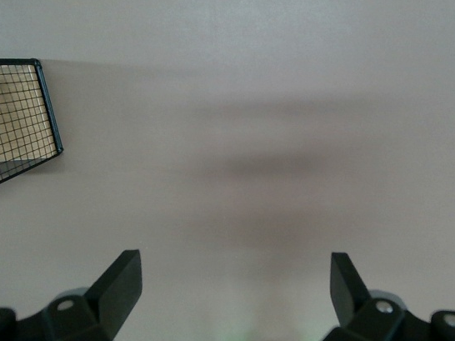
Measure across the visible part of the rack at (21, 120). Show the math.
Real size: about 16.8 cm
Edges: (27, 59), (27, 170)
Apparent size = 170 - 59 = 111 px
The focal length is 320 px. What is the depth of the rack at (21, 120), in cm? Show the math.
Distance from the camera = focal length * real size / apparent size = 320 * 16.8 / 111 = 48.4 cm
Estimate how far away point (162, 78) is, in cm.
51.3
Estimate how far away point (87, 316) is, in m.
0.103
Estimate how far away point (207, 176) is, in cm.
55.7
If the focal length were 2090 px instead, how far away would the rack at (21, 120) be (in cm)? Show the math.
Distance from the camera = focal length * real size / apparent size = 2090 * 16.8 / 111 = 316.3 cm
